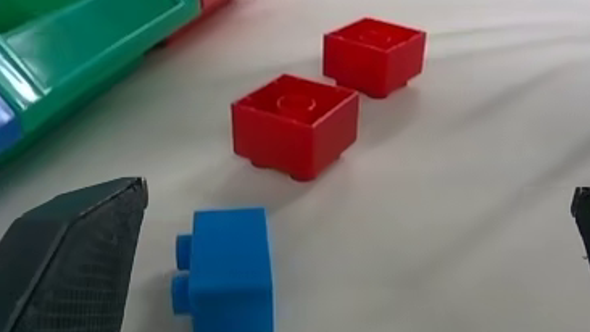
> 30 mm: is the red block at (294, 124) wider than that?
yes
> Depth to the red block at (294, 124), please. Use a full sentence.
The red block at (294, 124) sits 203 mm from the camera.
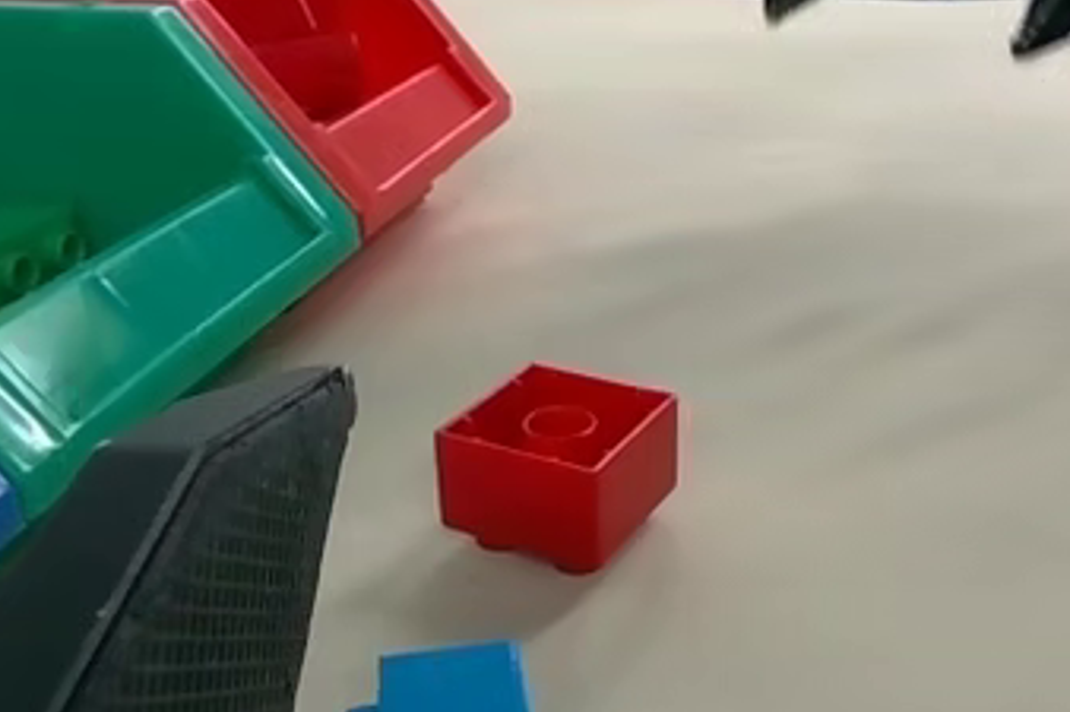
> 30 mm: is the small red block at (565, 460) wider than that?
yes
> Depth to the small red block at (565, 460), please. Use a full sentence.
The small red block at (565, 460) sits 221 mm from the camera.
